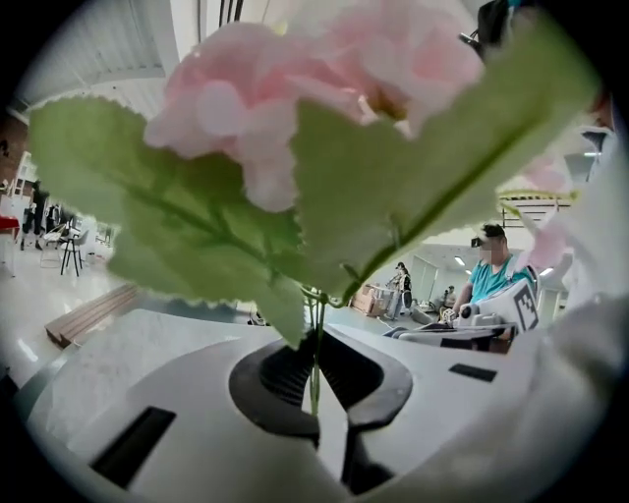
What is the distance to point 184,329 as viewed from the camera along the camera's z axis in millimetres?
373
